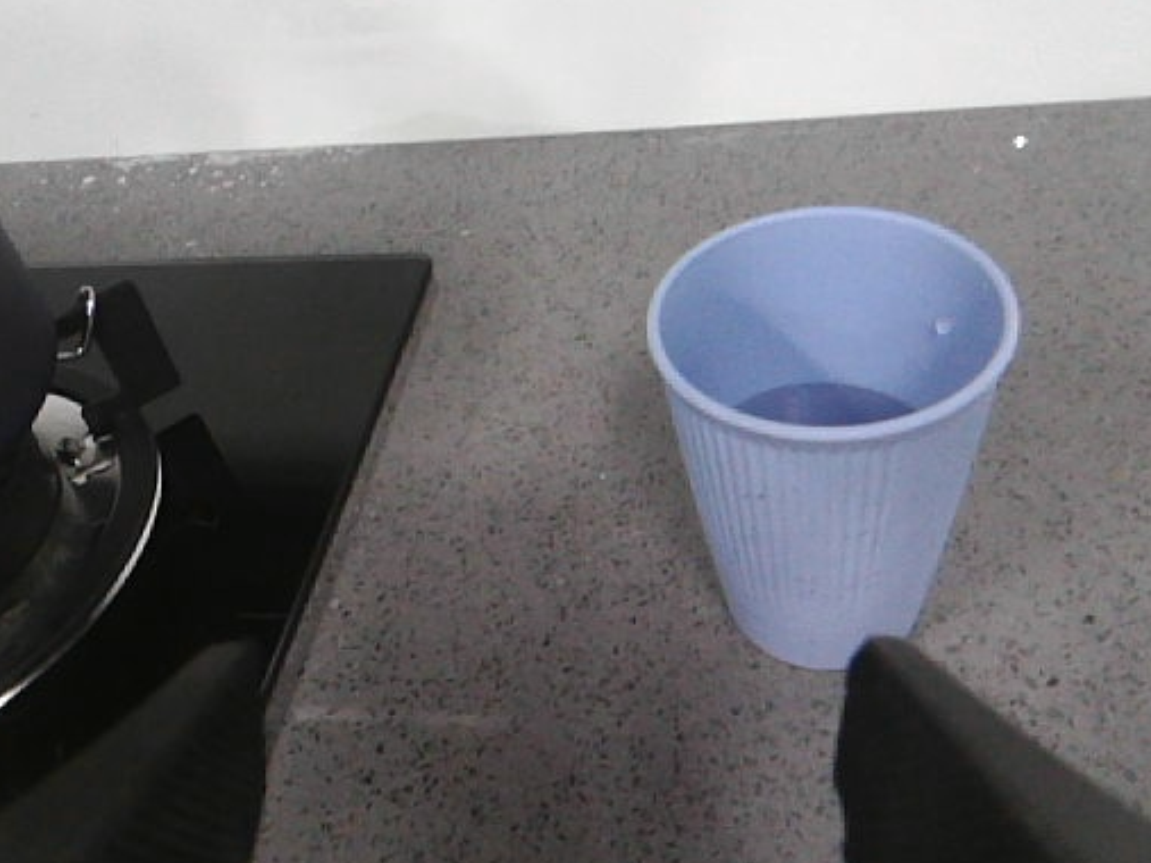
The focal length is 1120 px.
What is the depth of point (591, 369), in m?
0.42
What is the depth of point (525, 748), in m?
0.31
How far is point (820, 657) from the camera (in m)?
0.30
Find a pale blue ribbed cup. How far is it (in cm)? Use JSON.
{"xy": [861, 328], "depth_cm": 29.5}
